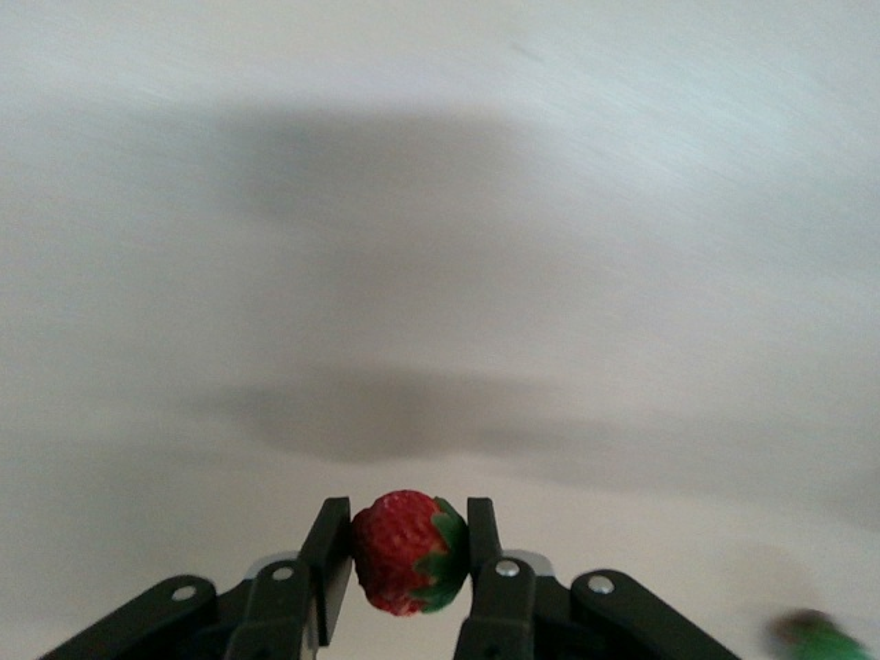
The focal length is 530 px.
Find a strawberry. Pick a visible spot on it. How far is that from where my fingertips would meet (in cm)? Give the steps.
Where the fingertips would meet: pixel (408, 525), depth ≈ 16.4 cm
Strawberry: pixel (400, 554), depth ≈ 12.9 cm
Ahead = object depth - fingertip depth = 12.9 - 16.4 = -3.5 cm
Right of the fingertips ≈ 0.0 cm
Down from the fingertips ≈ -0.6 cm
Straight-line distance = √(ahead² + right² + down²) = √((-3.5)² + 0.0² + (-0.6)²) = 3.6 cm
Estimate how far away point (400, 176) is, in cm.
18.3
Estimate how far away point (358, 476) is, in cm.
22.8
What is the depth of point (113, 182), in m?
0.193
